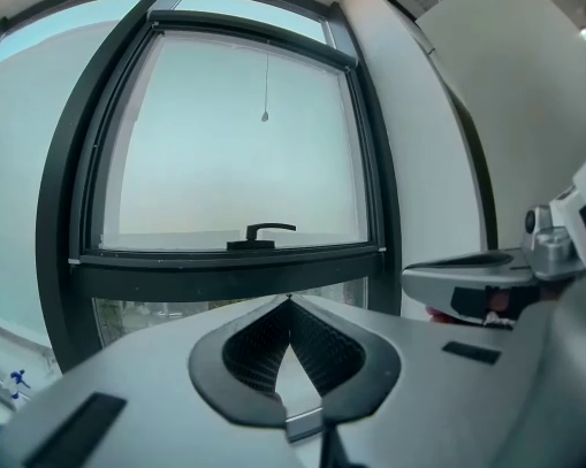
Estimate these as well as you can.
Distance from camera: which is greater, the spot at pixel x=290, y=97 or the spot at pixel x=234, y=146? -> the spot at pixel x=290, y=97
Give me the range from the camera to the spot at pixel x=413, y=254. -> 49.1 centimetres
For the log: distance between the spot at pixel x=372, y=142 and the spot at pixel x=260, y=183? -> 42.1 centimetres
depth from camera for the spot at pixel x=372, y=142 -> 53.4 centimetres
